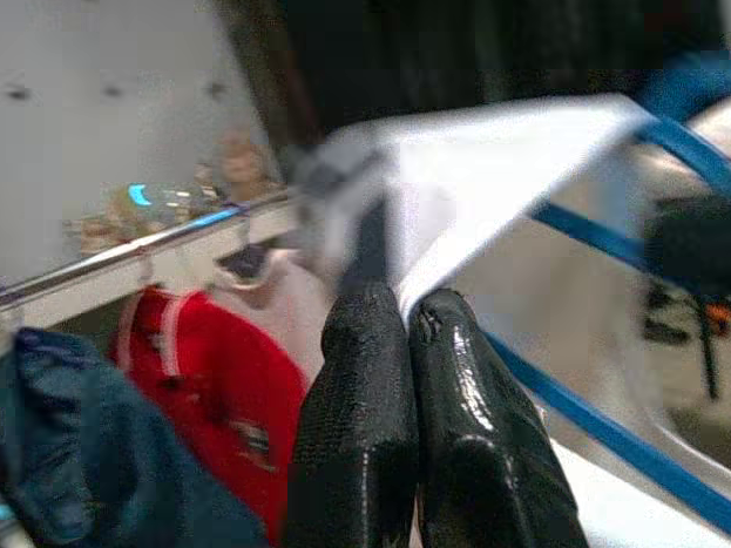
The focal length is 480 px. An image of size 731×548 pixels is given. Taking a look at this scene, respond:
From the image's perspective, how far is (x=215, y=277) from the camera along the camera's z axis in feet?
2.388

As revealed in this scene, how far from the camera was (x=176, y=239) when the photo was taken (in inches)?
28.47

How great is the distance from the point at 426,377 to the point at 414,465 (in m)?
0.012

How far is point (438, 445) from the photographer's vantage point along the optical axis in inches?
2.34

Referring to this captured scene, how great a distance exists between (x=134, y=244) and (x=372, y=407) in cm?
71.7

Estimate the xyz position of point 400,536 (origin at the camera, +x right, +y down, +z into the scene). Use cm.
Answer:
(0.4, 3.3, 6.0)

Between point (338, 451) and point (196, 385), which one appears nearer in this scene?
point (338, 451)

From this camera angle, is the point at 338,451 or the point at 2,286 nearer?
the point at 338,451

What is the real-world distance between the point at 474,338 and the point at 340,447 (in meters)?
0.027

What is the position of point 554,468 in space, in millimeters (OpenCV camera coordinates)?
(25, 26, 62)

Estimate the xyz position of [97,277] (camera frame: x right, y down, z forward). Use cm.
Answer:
(-41.2, 0.6, 73.1)

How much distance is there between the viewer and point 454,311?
0.258ft

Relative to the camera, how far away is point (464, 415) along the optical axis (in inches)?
2.37

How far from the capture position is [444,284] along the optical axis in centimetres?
9.4

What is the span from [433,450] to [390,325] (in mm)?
21

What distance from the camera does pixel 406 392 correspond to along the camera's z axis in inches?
2.55

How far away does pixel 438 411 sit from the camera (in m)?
0.062

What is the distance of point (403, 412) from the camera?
62mm

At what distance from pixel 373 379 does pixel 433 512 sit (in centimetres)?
1.9

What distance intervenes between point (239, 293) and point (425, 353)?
66.8 cm
